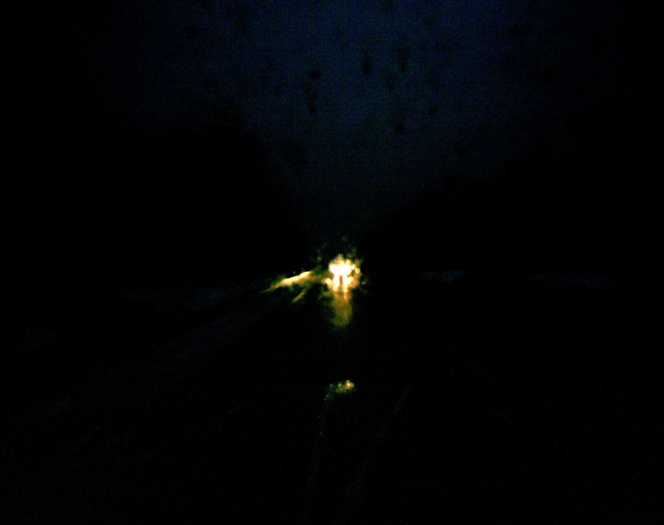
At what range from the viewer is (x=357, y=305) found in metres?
9.18

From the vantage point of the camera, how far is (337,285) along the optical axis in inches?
725

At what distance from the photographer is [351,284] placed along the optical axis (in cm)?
1920

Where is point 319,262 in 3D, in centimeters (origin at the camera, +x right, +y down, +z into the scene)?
(-347, -69, 6019)

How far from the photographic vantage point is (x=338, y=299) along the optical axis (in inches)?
438

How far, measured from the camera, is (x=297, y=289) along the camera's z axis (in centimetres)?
1364

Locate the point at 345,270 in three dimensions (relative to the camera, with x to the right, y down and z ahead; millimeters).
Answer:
(1743, 795, 32410)

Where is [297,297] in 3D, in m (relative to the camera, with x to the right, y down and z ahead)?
(-1.79, 1.60, 11.59)

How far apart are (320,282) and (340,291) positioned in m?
5.60

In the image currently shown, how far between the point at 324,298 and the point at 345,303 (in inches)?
71.3

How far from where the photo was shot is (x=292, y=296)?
1118 centimetres

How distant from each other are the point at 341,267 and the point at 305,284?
1583 cm

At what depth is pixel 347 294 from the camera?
42.4 feet

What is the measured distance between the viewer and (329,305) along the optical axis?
9418mm

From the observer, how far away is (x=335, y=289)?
15.7m
